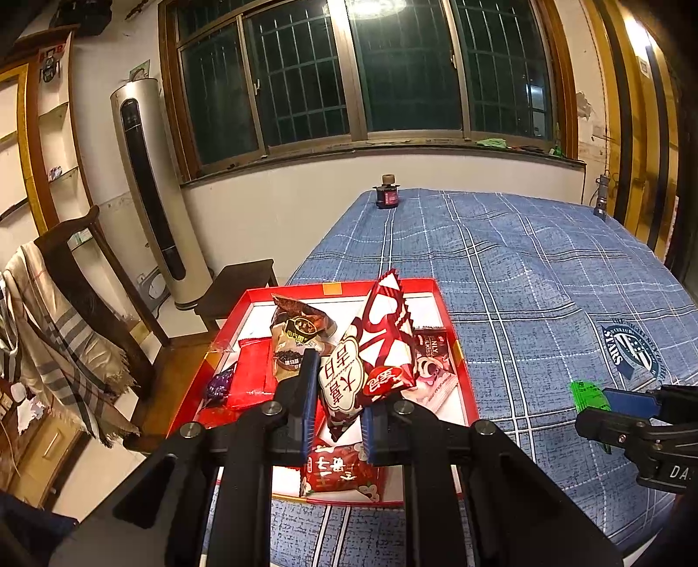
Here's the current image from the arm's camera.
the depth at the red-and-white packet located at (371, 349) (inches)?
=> 3.2
